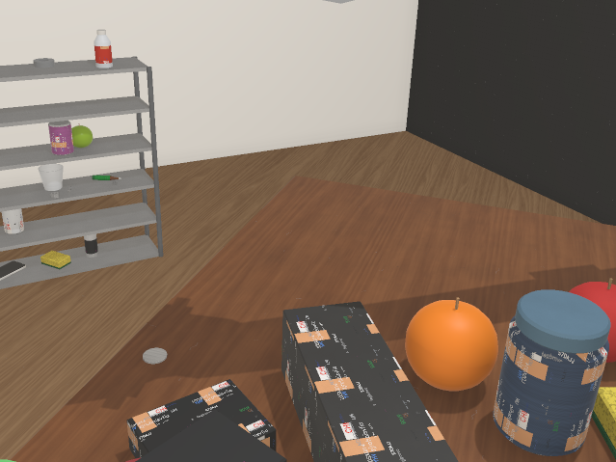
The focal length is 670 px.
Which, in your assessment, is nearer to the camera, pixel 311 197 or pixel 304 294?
pixel 304 294

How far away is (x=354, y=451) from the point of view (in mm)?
420

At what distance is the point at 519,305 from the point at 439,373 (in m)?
0.092

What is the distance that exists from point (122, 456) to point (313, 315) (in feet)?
0.587

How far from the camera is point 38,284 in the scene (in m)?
2.425

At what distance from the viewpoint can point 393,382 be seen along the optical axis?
1.578 feet

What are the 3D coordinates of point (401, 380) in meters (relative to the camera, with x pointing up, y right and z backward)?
(-0.107, 0.067, -0.483)

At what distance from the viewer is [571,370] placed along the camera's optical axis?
0.466 metres

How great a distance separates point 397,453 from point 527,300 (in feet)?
0.523

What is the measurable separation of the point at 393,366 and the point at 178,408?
16.2 centimetres

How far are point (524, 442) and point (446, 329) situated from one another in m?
0.100

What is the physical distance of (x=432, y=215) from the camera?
0.896m

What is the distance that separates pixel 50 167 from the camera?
8.020 feet

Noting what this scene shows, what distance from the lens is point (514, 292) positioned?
0.722m

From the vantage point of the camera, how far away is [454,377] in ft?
1.768

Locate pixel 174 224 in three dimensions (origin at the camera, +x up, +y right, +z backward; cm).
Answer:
(2.9, -57.7, -290.6)

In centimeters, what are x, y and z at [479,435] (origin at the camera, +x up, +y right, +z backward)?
(-15.9, 13.4, -52.6)

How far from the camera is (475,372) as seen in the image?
0.539 meters

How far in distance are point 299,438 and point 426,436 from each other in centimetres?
12.0
